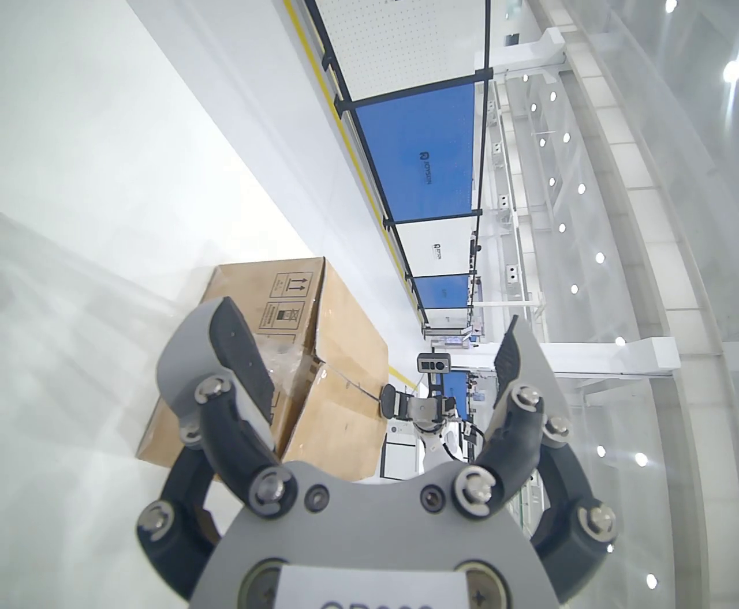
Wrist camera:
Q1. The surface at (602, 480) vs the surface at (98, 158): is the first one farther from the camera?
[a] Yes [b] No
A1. [a]

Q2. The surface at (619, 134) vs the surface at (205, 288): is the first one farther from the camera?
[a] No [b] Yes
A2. [b]

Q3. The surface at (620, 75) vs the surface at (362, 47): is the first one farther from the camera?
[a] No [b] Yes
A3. [b]

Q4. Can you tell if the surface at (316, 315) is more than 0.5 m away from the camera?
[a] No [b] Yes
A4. [a]

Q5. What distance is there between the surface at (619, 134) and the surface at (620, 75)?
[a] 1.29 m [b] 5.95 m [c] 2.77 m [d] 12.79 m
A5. [a]

